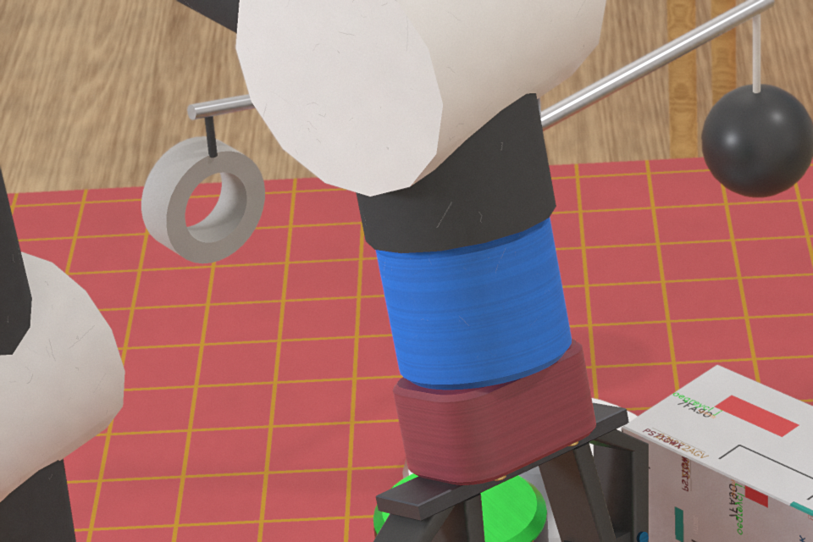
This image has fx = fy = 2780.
1. At what distance from the camera does the ball located at (758,141) appear? Measure in centimetres.
136 cm.
2. Depth to pixel (528,414), please. Measure in centimetres.
93 cm.
3. Quick one: depth of pixel (707,360)? Measure in centimetres.
147 cm.
4. Say the depth of pixel (775,528). Measure in centimetres.
123 cm.
5. How far is pixel (762,438) from where the picture was taken? Measure in centimetres.
126 cm.
6. Find the distance between pixel (235,83) and the camera. Measure in centimetres.
343 cm.
7. closer one? pixel (745,38) / pixel (532,476)
Pixel (532,476).
